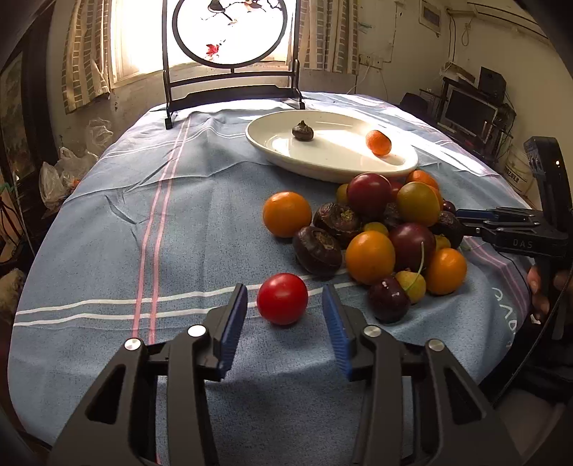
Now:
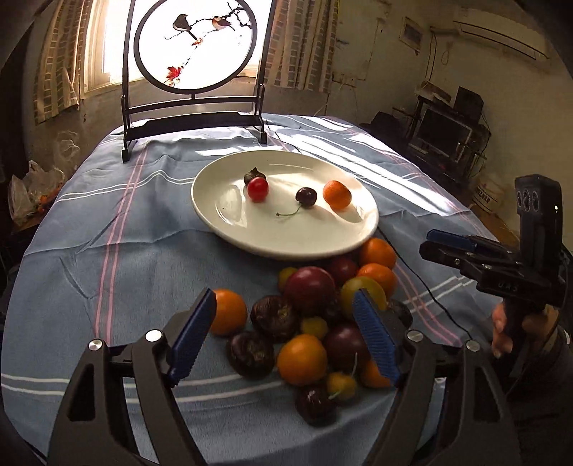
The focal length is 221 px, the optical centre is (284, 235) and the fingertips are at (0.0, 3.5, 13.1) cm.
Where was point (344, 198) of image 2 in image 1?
[386, 145]
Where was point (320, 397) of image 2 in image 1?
[394, 286]
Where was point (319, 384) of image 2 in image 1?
[389, 279]
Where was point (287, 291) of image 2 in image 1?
[348, 199]
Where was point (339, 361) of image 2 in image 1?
[406, 258]
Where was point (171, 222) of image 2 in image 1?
[225, 160]
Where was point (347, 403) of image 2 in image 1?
[417, 306]
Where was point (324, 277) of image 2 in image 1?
[383, 180]
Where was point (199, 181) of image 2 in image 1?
[251, 127]
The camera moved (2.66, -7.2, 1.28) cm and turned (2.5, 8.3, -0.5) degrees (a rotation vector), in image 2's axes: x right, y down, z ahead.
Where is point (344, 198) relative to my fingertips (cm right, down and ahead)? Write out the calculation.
Match in image 1: (386, 145)
Lens distortion: too large to triangulate
Depth by eye ~ 30.4 cm
Right of the camera ~ 8.6 cm
Down from the camera ~ -5.2 cm
Offset = (right, down, depth) - fingertips = (8.6, -5.2, 30.4) - (0.0, 3.5, 13.1) = (8.6, -8.7, 17.3) cm
Would the fingertips close on that exact spot? no
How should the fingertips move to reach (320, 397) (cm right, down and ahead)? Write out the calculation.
Match in image 1: (394, 286)
Lens distortion: too large to triangulate
Depth by eye ~ 11.9 cm
Right of the camera ~ 2.4 cm
Down from the camera ~ 11.0 cm
Offset = (right, down, depth) - fingertips = (2.4, 11.0, 11.9) - (0.0, 3.5, 13.1) = (2.4, 7.5, -1.2) cm
Would the fingertips close on that exact spot? no
